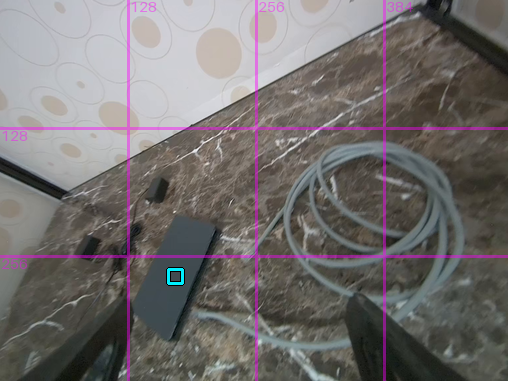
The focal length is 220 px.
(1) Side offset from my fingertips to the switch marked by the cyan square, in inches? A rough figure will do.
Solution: left: 4 inches
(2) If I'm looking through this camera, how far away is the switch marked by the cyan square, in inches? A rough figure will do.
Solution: around 13 inches
